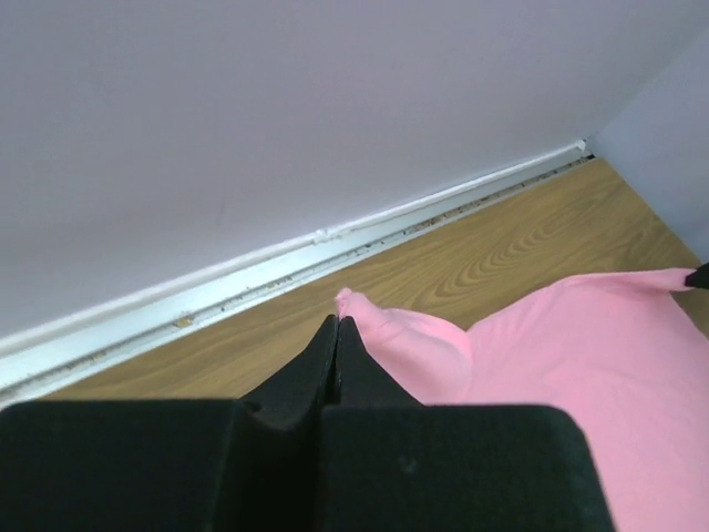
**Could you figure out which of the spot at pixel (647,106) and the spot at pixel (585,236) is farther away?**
That's the spot at pixel (647,106).

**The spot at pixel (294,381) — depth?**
Close to 8.9 cm.

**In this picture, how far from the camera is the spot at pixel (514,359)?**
Roughly 39.9 cm from the viewpoint.

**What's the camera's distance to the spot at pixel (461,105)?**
Roughly 37.8 cm from the viewpoint.

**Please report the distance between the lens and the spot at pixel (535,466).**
I'd say 3.1 cm.

